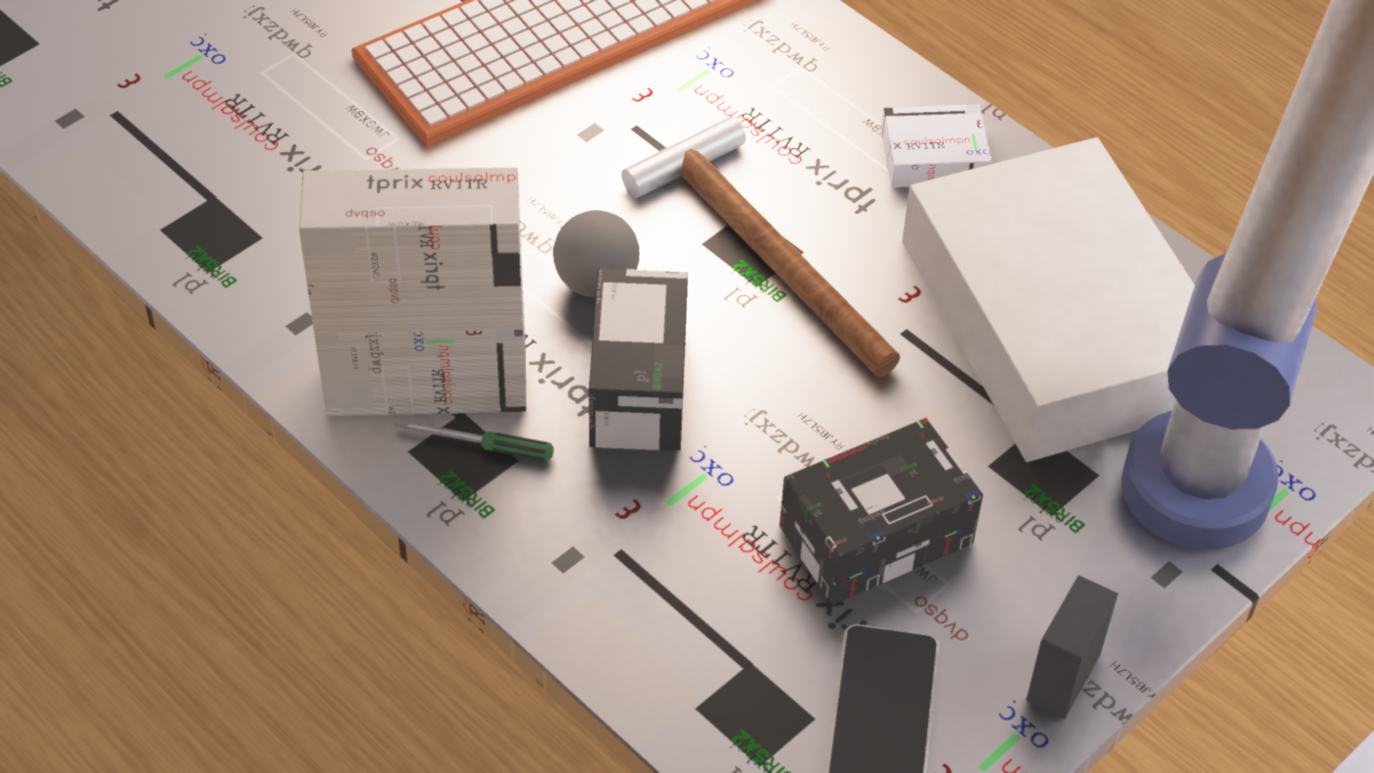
> Between the box at (1053, 292) and the ball at (593, 248), how far is it, in feet? A rough figure will do. Digits only.
1
> Find the depth of the ball at (593, 248). Report lengths in feet. A rough figure will do. Digits only.
6
> Looking at this photo, what's the depth of the box at (1053, 292), in feet? A rough figure will do. Digits only.
6
